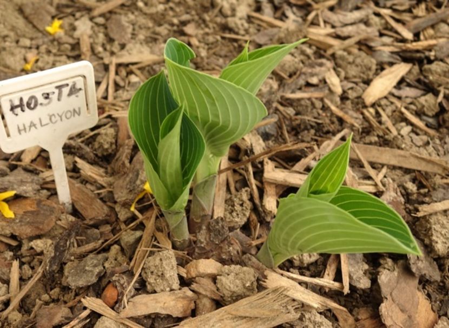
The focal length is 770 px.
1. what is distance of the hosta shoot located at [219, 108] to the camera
15.5 inches
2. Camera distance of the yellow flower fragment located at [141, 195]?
18.9 inches
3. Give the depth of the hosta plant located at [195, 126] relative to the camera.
15.4 inches
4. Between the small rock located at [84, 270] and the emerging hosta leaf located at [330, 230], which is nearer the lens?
The emerging hosta leaf
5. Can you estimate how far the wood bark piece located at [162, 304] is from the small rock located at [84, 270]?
1.9 inches
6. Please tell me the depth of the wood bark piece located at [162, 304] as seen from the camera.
16.9 inches
